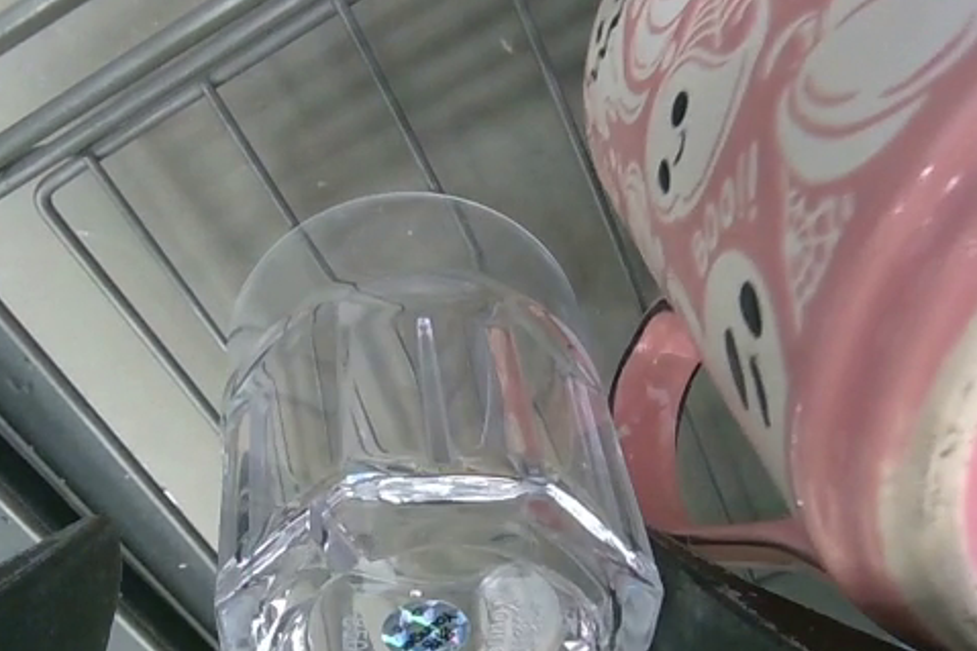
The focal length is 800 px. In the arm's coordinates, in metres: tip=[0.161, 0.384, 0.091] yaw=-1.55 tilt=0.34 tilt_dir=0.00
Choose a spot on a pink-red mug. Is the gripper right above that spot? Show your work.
Pink-red mug: pixel (810, 96)
Where the gripper would land: (361, 533)
Error right in the image ≈ 0.038 m
Error up in the image ≈ 0.083 m
Image right, in the arm's axes = (cos(yaw), sin(yaw)) = (cos(-1.55), sin(-1.55)) = (0.021, -1.000)
Image up, in the arm's axes = (-sin(yaw), cos(yaw)) = (1.000, 0.021)
Move = error right · image right + error up · image up = 0.038 · (0.021, -1.000) + 0.083 · (1.000, 0.021) = (0.084, -0.036) m
New position = tip + move = (0.161, 0.384) + (0.084, -0.036) = (0.245, 0.348) m
Length of the move = √(0.084² + (-0.036)²) = 0.091 m
Lined up (within 0.02 m)? 0.091 ≥ 0.02, so no
